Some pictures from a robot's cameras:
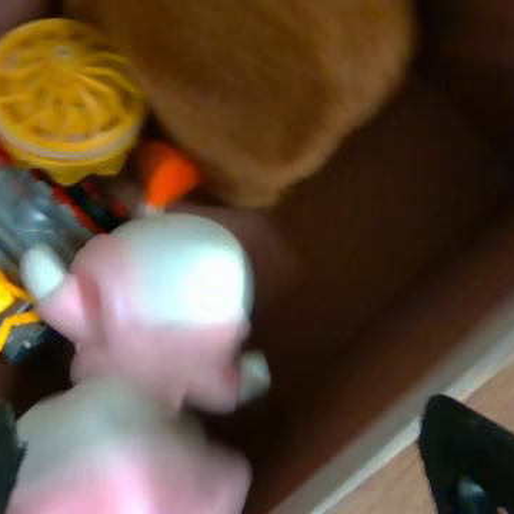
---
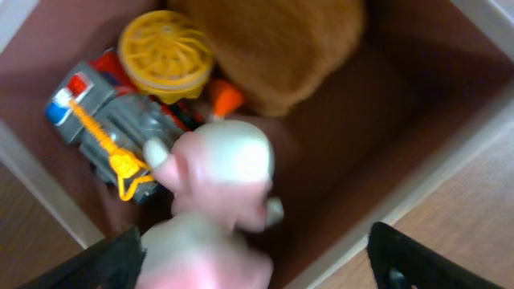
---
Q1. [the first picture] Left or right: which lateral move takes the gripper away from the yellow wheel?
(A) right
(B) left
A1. (A)

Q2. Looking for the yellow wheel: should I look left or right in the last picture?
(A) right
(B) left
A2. (B)

